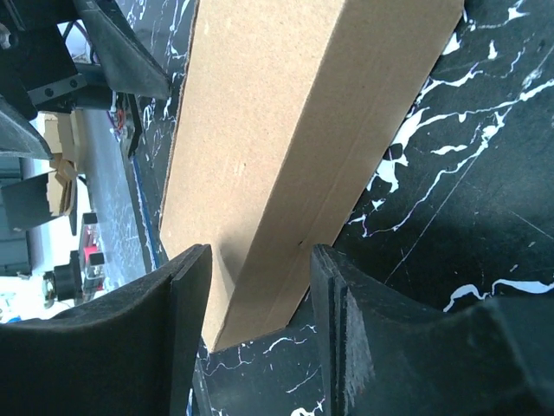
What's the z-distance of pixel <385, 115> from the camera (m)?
around 0.125 metres
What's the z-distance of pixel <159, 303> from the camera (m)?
around 0.085 metres
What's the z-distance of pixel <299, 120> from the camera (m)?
around 0.105 metres
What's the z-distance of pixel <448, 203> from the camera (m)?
around 0.121 metres
